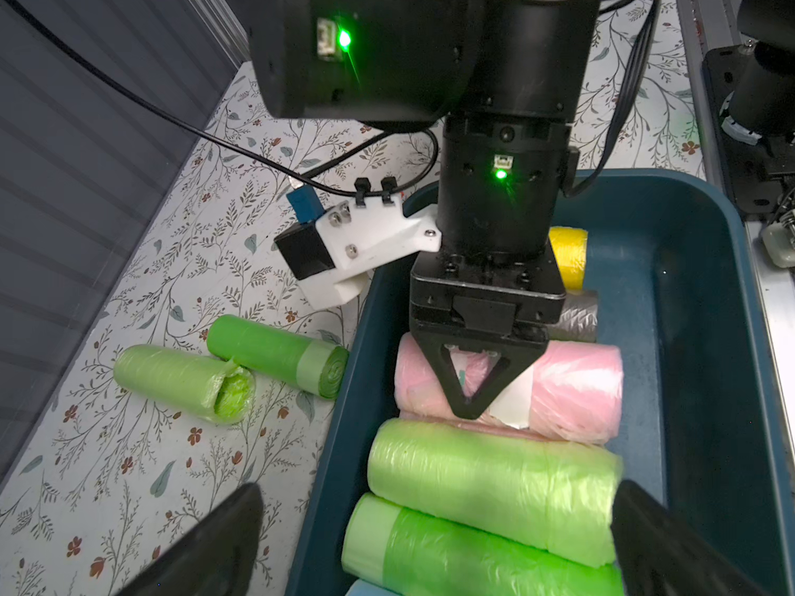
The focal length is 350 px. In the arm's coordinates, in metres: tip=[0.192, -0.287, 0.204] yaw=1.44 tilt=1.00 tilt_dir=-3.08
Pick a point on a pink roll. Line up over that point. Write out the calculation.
Pink roll: at (579, 371)
Spot straight below the gripper: (491, 501)
Offset right in the image ≈ 0.053 m
Offset up in the image ≈ 0.058 m
Image right, in the arm's axes = (cos(yaw), sin(yaw)) = (cos(1.44), sin(1.44)) = (0.130, 0.991)
Image up, in the arm's axes = (-sin(yaw), cos(yaw)) = (-0.991, 0.130)
Move = offset right × image right + offset up × image up = 0.053 × (0.130, 0.991) + 0.058 × (-0.991, 0.130) = (-0.051, 0.060) m
Target = tip + move = (0.192, -0.287) + (-0.051, 0.060) = (0.141, -0.227) m
Distance to move = √((-0.051)² + 0.060²) = 0.079 m
Lined up before moving (within 0.02 m)? 0.079 ≥ 0.02, so no
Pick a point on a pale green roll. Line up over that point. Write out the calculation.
Pale green roll: at (534, 491)
Spot straight below the gripper: (491, 501)
Offset right in the image ≈ 0.022 m
Offset up in the image ≈ 0.004 m
Image right, in the arm's axes = (cos(yaw), sin(yaw)) = (cos(1.44), sin(1.44)) = (0.130, 0.991)
Image up, in the arm's axes = (-sin(yaw), cos(yaw)) = (-0.991, 0.130)
Move = offset right × image right + offset up × image up = 0.022 × (0.130, 0.991) + 0.004 × (-0.991, 0.130) = (-0.001, 0.022) m
Target = tip + move = (0.192, -0.287) + (-0.001, 0.022) = (0.191, -0.265) m
Distance to move = √((-0.001)² + 0.022²) = 0.022 m
Lined up before moving (within 0.02 m)? 0.022 ≥ 0.02, so no
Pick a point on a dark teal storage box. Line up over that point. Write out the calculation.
Dark teal storage box: at (667, 270)
Spot straight below the gripper: (491, 501)
Offset right in the image ≈ 0.141 m
Offset up in the image ≈ 0.154 m
Image right, in the arm's axes = (cos(yaw), sin(yaw)) = (cos(1.44), sin(1.44)) = (0.130, 0.991)
Image up, in the arm's axes = (-sin(yaw), cos(yaw)) = (-0.991, 0.130)
Move = offset right × image right + offset up × image up = 0.141 × (0.130, 0.991) + 0.154 × (-0.991, 0.130) = (-0.134, 0.160) m
Target = tip + move = (0.192, -0.287) + (-0.134, 0.160) = (0.058, -0.127) m
Distance to move = √((-0.134)² + 0.160²) = 0.209 m
Lined up before moving (within 0.02 m)? 0.209 ≥ 0.02, so no
